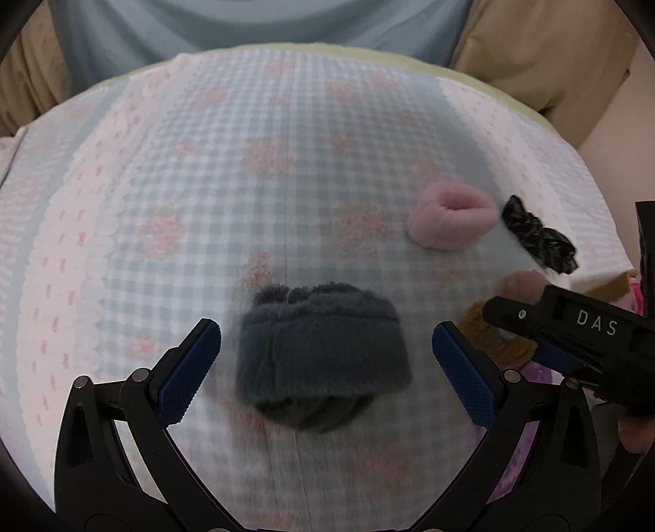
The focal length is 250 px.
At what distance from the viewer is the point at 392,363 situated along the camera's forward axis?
0.110 m

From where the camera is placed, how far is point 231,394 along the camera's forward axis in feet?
0.456

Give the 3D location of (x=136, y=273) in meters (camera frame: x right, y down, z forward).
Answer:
(-0.158, 0.016, 0.165)

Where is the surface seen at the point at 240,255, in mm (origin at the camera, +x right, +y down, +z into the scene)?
(-66, 2, 186)

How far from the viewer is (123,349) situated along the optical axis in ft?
0.444

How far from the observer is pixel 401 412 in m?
0.147

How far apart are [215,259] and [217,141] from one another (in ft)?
0.485

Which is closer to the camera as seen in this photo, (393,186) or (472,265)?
(472,265)

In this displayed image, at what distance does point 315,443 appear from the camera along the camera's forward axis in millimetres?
131

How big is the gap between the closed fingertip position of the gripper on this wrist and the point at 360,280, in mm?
66

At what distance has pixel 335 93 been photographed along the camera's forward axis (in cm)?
32.0

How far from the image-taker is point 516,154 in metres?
0.340

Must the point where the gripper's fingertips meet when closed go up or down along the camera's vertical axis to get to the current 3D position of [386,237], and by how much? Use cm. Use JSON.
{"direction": "up", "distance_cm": 4.9}

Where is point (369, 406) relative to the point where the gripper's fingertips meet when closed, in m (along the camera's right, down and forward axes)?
(0.030, 0.070, 0.017)

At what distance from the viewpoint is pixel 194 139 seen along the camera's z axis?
0.243 meters

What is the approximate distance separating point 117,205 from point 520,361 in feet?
1.299

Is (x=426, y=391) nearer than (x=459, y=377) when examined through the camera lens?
No

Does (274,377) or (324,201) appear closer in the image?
(274,377)

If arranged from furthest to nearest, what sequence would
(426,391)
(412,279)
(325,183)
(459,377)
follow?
(325,183) > (412,279) > (426,391) > (459,377)

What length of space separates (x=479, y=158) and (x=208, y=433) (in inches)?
17.18

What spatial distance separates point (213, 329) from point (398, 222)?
17.7cm

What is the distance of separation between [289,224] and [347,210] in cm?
5.3

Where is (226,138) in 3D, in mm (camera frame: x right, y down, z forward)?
(-114, -131, 248)

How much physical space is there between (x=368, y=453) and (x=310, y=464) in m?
0.040

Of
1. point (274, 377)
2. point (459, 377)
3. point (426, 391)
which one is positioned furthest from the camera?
point (426, 391)

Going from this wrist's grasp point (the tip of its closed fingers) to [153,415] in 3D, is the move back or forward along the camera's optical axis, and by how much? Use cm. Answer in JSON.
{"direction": "back", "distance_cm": 8.4}

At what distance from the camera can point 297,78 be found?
33.4 cm
